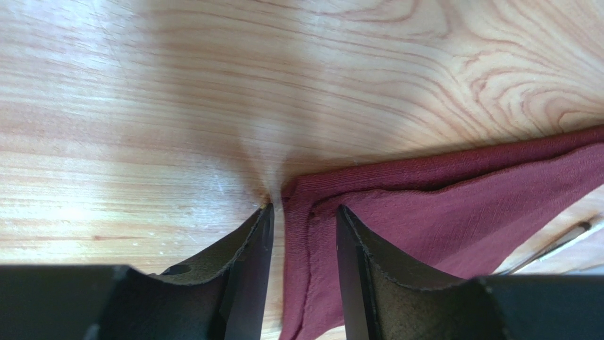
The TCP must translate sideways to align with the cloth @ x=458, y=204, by 3.7 in right.
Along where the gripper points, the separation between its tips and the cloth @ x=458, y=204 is 1.0 in.
